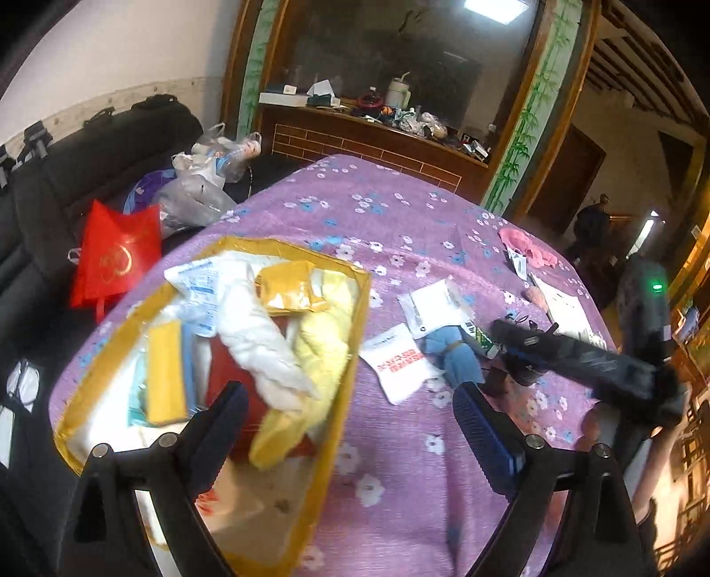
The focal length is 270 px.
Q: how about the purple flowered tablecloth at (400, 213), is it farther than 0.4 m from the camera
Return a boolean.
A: true
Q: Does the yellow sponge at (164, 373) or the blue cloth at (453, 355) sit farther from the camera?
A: the blue cloth
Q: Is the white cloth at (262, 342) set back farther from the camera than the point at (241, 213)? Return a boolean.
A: false
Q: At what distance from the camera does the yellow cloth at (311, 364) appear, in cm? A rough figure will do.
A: 20 cm
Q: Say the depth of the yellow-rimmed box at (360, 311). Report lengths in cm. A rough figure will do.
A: 26 cm
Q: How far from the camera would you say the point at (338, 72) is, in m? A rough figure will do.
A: 1.05 m
